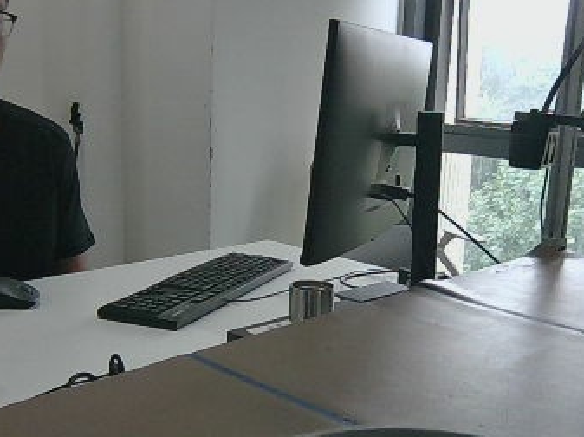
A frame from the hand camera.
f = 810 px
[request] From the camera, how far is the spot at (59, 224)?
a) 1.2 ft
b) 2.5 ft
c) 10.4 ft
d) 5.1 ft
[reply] d
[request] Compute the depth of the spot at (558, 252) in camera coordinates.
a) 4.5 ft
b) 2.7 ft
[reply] a
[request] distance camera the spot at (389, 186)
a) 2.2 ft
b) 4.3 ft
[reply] b
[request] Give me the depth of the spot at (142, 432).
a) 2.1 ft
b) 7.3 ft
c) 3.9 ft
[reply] a
